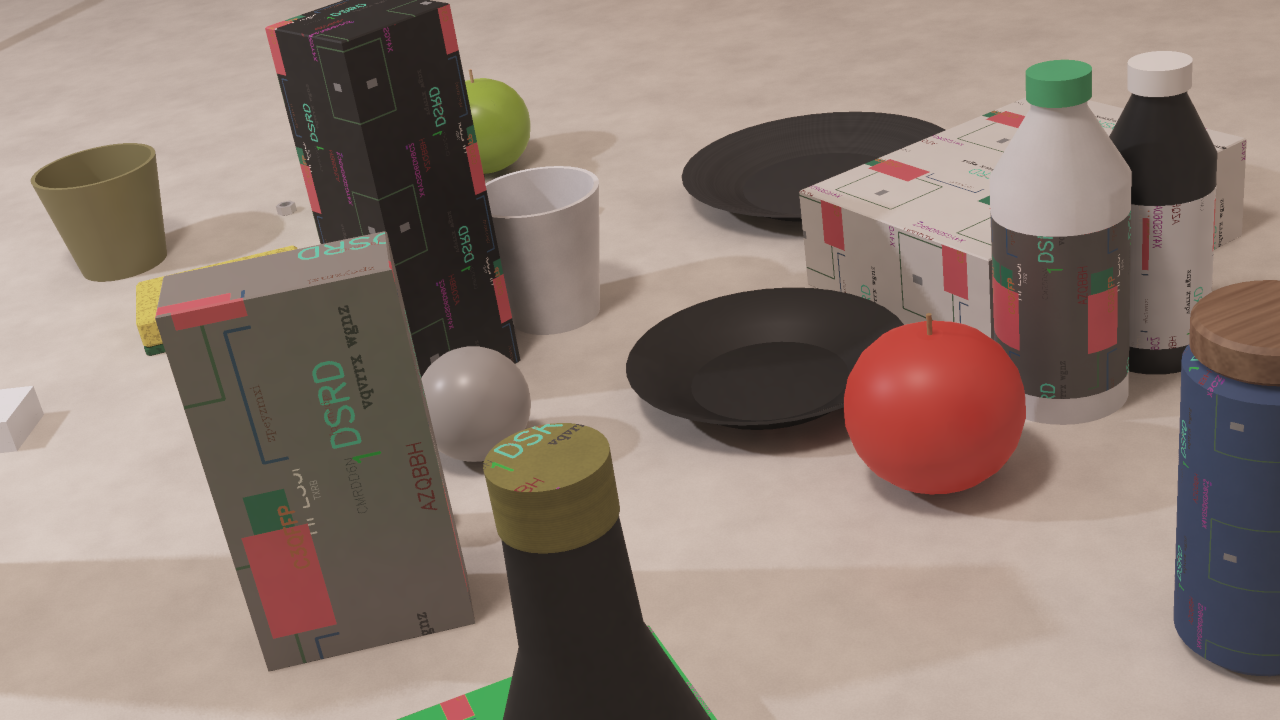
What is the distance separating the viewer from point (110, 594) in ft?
2.46

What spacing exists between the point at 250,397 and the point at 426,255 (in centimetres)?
23.5

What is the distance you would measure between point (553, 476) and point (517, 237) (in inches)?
21.83

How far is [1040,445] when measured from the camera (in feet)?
2.47

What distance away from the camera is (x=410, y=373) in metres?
0.63

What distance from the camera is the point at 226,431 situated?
0.62 meters

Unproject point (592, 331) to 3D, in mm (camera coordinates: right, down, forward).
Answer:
(-29, -17, 930)

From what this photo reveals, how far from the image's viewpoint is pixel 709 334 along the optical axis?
0.88 meters

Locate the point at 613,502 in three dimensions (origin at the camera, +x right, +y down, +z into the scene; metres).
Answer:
(-0.006, 0.033, 0.360)

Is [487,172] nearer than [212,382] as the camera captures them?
No

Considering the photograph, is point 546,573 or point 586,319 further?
point 586,319

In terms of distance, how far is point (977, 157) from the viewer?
923mm

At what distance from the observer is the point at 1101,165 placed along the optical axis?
2.338 feet

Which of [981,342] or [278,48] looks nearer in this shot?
[981,342]

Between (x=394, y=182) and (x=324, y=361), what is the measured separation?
0.22 meters

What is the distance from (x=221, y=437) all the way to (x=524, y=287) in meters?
0.32

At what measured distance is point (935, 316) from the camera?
0.85 metres
